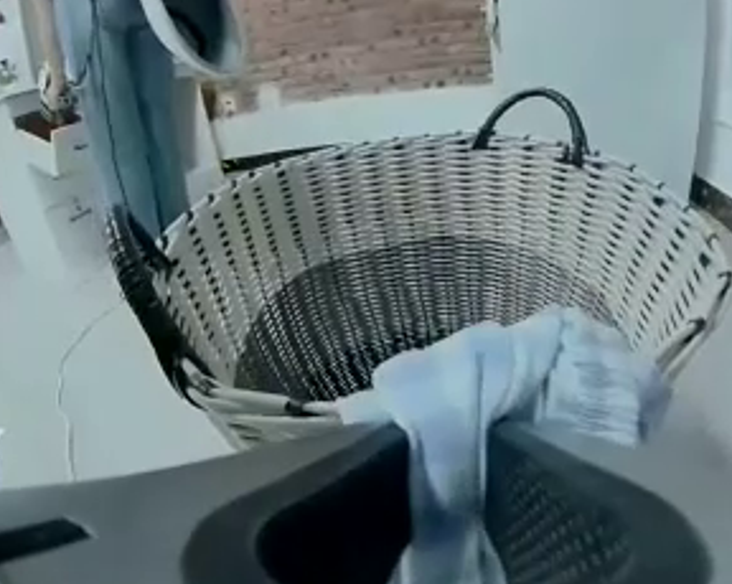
Q1. Any idea how far the basket at pixel (413,176) is from the spot at (438,13)? I need it in centimetres. Use a full sentence.
A1. The Euclidean distance from the basket at pixel (413,176) to the spot at (438,13) measures 187 centimetres.

Q2. Which is closer to where the photo was taken from, the spot at (479,49) or the basket at pixel (413,176)? Use a full sentence.
A2. In the comparison between the spot at (479,49) and the basket at pixel (413,176), the closer to the camera is the basket at pixel (413,176).

Q3. What depth does the camera see the spot at (308,135) at? I need it in centimetres. Use a full sentence.
A3. Measured from the camera, the spot at (308,135) is 233 centimetres away.

